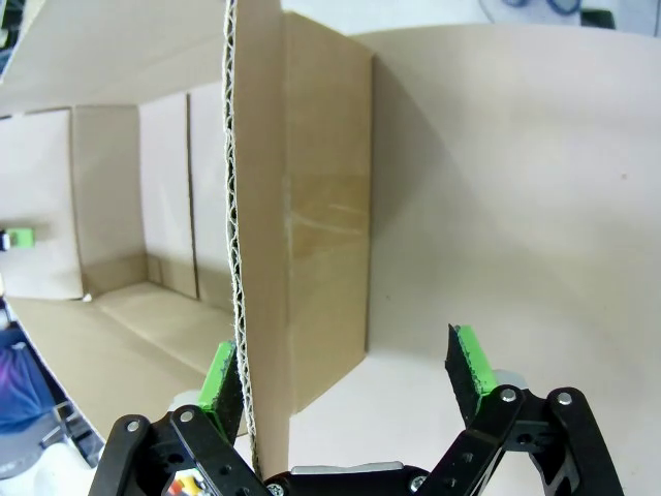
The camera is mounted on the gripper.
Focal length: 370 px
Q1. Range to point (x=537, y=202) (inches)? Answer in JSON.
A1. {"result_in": 8.5}

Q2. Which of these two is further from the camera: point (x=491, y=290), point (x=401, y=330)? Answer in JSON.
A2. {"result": "point (x=401, y=330)"}

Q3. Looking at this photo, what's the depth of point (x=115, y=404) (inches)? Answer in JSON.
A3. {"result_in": 7.6}

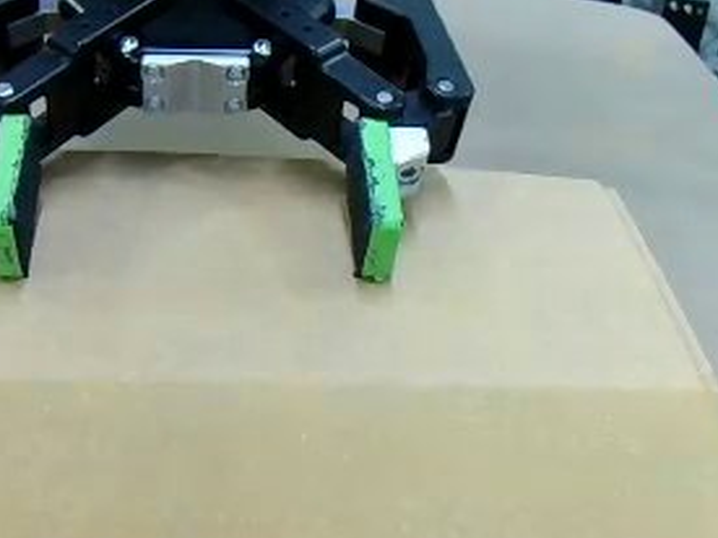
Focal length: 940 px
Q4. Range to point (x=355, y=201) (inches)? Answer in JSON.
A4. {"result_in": 9.6}

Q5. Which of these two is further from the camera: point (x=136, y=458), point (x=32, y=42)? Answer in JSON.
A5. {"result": "point (x=32, y=42)"}

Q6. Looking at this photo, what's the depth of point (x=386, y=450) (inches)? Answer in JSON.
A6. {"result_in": 7.6}

